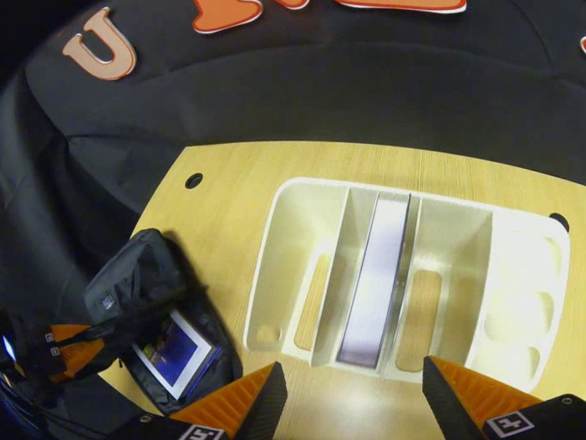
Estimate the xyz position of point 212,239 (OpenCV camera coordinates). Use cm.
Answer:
(-17.4, 4.4, 56.3)

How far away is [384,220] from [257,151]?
0.523 m

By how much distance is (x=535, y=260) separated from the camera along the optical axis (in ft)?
0.648

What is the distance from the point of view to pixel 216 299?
0.482m

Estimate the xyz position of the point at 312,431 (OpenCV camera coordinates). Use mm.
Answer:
(11, 373, 301)

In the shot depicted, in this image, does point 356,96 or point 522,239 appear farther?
point 356,96

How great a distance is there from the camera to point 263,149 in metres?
0.671

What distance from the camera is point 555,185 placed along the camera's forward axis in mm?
369

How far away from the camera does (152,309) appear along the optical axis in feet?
1.405

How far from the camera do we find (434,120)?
381 millimetres

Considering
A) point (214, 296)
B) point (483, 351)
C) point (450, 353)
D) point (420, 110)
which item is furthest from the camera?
point (214, 296)

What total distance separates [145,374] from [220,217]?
430 mm

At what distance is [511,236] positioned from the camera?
21.6 centimetres

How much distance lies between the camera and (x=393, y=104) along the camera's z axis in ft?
1.261

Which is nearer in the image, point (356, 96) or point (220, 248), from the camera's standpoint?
point (356, 96)

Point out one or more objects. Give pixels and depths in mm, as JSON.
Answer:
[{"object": "bookshelf", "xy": [523, 297], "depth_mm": 190}, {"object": "bag", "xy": [139, 272], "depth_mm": 484}]

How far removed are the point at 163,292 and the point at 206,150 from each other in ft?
1.631

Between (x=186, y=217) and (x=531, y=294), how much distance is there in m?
0.683
